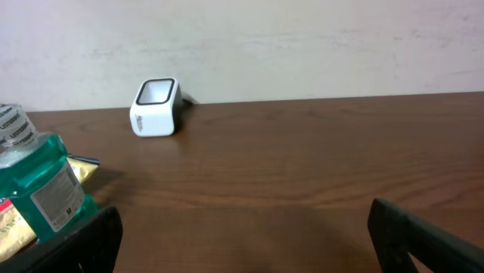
### If the gripper had to move its fingertip point to the bottle, what x, y, z displacement in centimeters along the camera axes (x right, y down, z forward) would that be?
(-19.8, 1.7, 14.8)

### Camera-frame coordinates of the white label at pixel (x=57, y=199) (x right, y down, z forward), in centimeters?
(-19.5, 6.9, 26.1)

